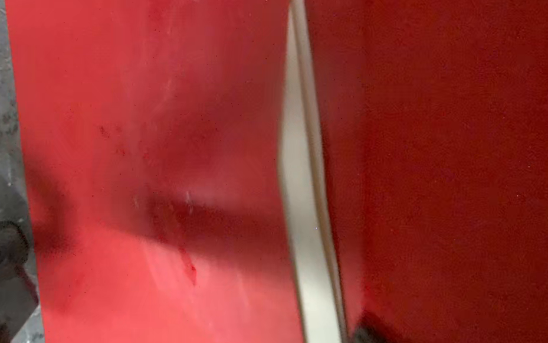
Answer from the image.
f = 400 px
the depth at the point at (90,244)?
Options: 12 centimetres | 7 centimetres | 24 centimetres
12 centimetres
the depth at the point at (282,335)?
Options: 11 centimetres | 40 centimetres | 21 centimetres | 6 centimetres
11 centimetres
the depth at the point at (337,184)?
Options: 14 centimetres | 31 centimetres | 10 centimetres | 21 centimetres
10 centimetres
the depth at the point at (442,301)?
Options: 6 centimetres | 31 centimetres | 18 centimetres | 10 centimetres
10 centimetres
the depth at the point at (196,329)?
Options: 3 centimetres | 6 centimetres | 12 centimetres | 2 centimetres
12 centimetres
